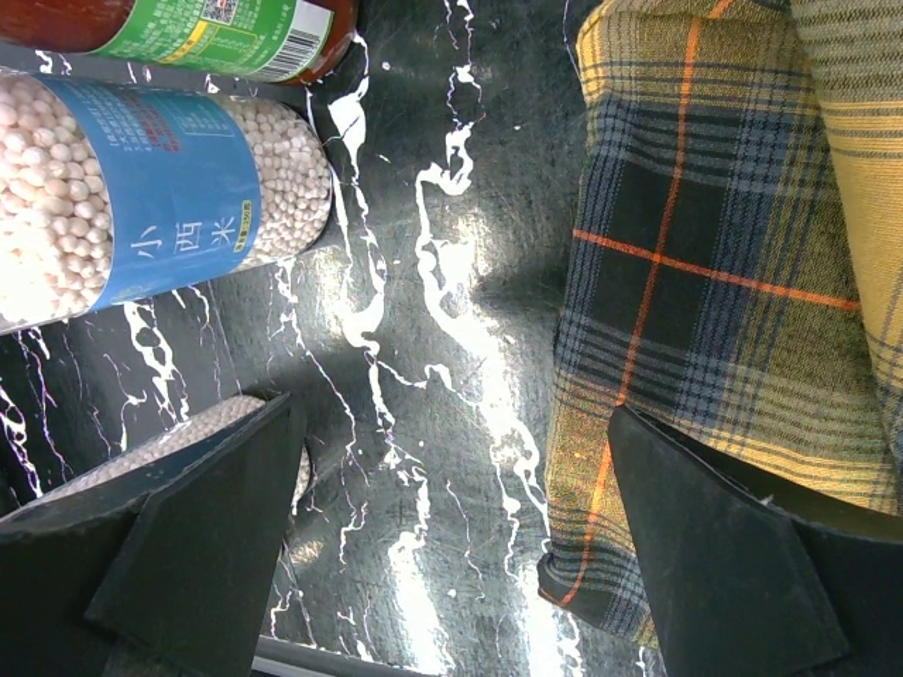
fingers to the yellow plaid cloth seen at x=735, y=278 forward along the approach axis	0.020 m
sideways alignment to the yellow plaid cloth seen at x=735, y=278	Right: 0.072 m
